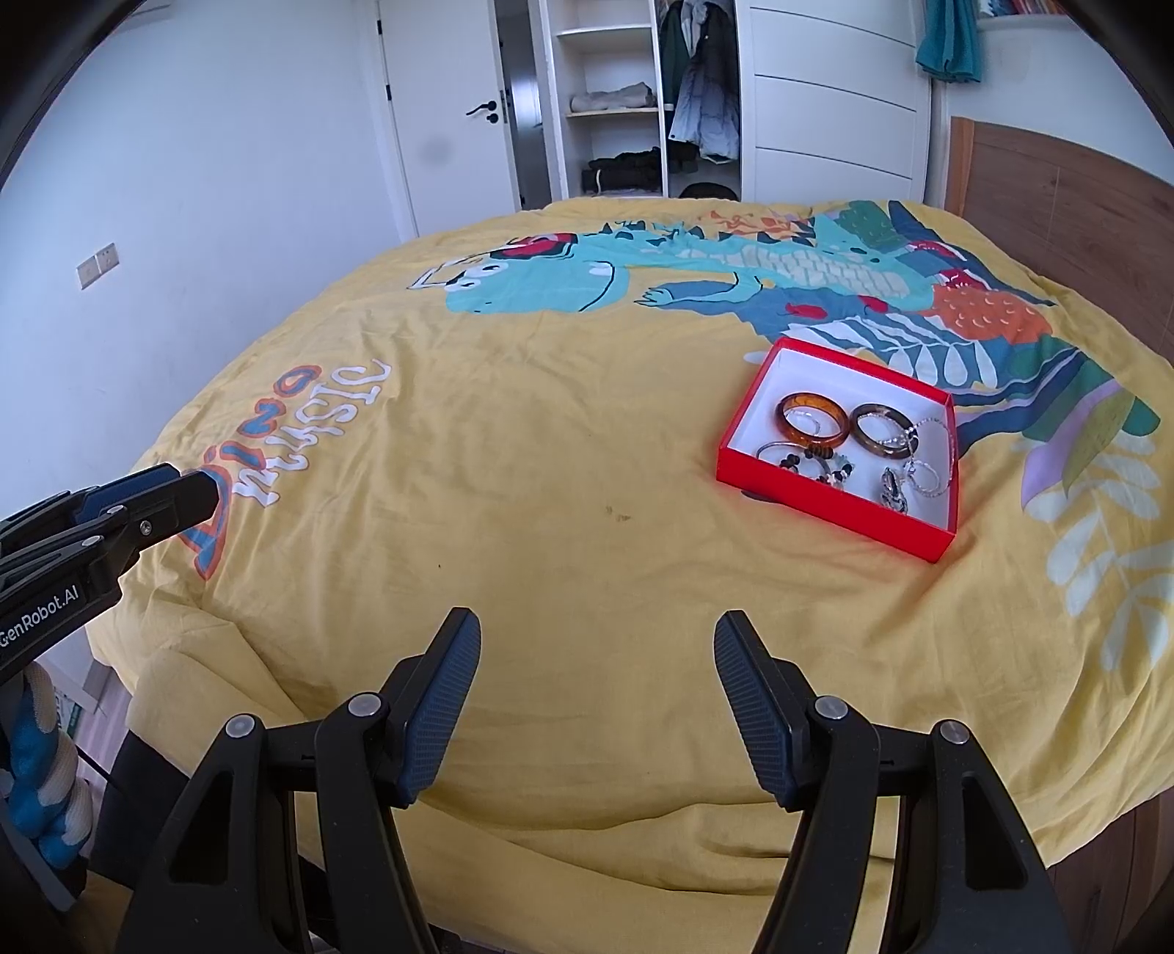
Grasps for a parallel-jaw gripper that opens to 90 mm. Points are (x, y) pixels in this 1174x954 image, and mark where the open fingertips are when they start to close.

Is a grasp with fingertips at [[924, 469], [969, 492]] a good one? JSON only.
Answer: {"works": true}

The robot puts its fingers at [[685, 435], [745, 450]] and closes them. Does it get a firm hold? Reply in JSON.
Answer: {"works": false, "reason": "off_balance"}

